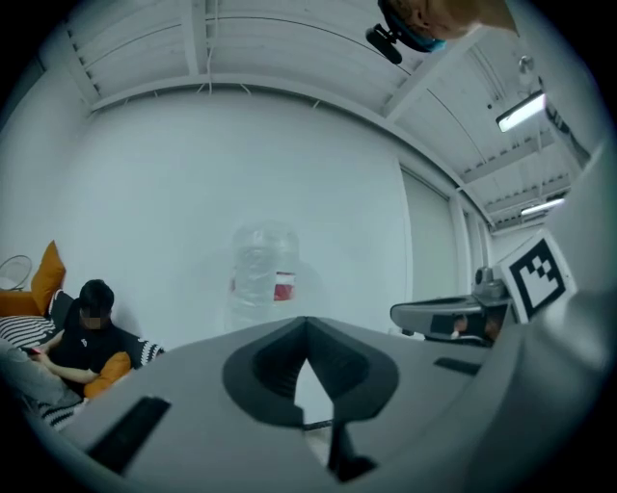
Question: What's the range from the camera to the bottle at (x=263, y=279)?
Answer: 45.6 centimetres

Question: Give me the direct distance from the surface at (x=342, y=298) to the surface at (x=311, y=182).
Answer: 75.1 centimetres

Question: From where the camera is, is the surface at (x=236, y=244) the more distant one compared to the surface at (x=324, y=174)?
Answer: no

Question: So which is further, the surface at (x=311, y=182) or the surface at (x=186, y=280)?
Answer: the surface at (x=311, y=182)

Question: Tell me the distance from the viewpoint to the surface at (x=201, y=142).
Answer: 74.1 centimetres

Question: How far does the surface at (x=201, y=142) sit from the surface at (x=349, y=272)?
Answer: 132.2 centimetres

